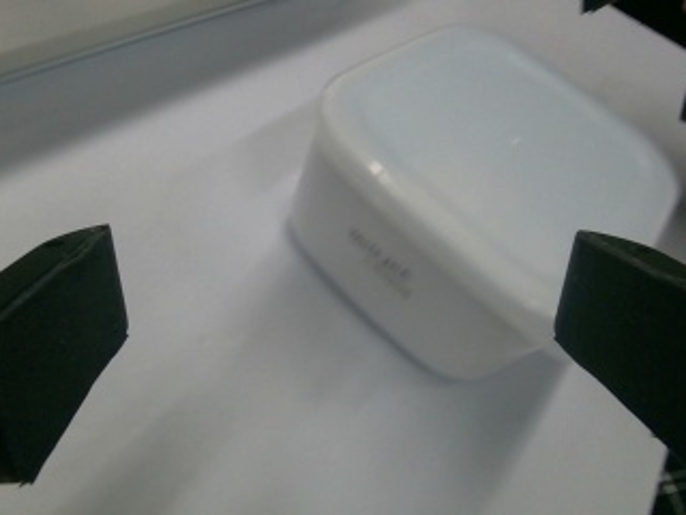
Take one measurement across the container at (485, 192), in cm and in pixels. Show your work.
True span ~ 12.8 cm
Edges: (352, 303), (570, 85)
Apparent span = sqrt((570 - 352)**2 + (303 - 85)**2) = 308 px
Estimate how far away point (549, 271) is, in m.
0.133
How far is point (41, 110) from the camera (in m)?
0.197
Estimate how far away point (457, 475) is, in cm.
15.9
